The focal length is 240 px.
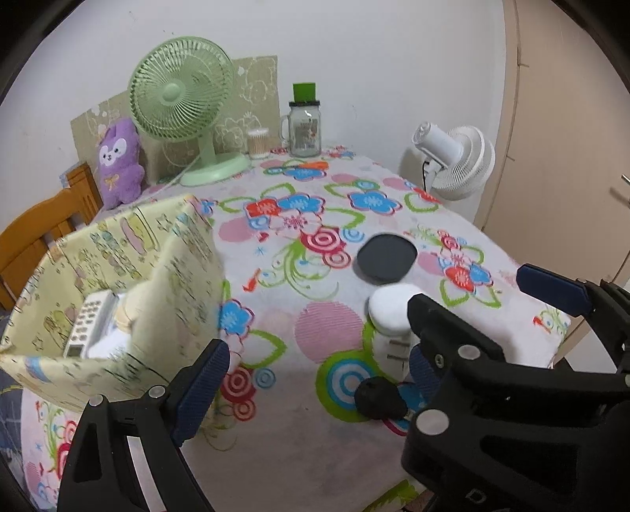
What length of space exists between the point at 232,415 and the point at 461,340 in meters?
0.15

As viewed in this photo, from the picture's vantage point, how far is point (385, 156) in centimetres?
75.0

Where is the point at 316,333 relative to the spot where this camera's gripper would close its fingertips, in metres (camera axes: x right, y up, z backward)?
(0.000, -0.012, -0.059)

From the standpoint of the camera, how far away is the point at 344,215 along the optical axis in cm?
32.0

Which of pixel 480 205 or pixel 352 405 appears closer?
pixel 352 405

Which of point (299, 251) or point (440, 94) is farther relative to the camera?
point (440, 94)

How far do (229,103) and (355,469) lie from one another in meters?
0.71

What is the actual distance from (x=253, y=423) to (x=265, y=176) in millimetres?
427

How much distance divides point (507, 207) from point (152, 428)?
54.16 inches

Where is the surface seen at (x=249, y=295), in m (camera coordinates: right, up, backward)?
(-0.064, -0.019, -0.220)

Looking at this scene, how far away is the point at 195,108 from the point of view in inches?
12.01

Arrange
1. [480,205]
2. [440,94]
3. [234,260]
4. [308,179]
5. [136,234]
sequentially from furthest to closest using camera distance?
[480,205]
[440,94]
[308,179]
[234,260]
[136,234]

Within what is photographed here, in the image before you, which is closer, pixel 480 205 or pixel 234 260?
pixel 234 260

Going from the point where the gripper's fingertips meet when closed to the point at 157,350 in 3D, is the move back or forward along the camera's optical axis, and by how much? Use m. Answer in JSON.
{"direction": "back", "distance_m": 0.045}

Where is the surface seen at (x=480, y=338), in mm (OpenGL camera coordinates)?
(50, -19, -60)

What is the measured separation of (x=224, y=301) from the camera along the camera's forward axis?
215mm

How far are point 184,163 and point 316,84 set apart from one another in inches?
16.56

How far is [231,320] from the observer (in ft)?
0.65

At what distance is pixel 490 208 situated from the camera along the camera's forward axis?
1008 mm

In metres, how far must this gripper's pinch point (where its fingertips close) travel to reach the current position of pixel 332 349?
0.06

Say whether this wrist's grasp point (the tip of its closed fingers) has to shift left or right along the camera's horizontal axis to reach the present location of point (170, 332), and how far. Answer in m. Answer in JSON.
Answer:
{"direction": "left", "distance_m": 0.072}

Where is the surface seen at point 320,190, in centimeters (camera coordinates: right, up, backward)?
(0.6, 13.9, -38.0)

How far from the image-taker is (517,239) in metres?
0.90

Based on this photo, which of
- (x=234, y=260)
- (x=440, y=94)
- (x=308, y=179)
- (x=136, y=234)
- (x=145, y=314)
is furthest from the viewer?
(x=440, y=94)

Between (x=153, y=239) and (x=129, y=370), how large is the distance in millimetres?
149

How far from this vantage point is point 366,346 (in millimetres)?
180

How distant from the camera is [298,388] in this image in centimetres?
15.7
